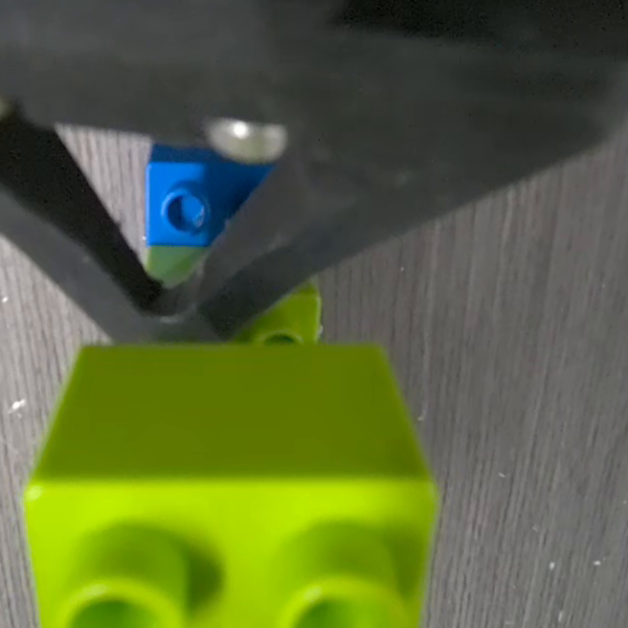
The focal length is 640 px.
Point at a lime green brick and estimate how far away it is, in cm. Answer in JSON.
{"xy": [233, 485], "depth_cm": 5.4}
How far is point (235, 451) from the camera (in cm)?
5.7
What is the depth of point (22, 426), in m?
0.161
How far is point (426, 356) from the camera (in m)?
0.161
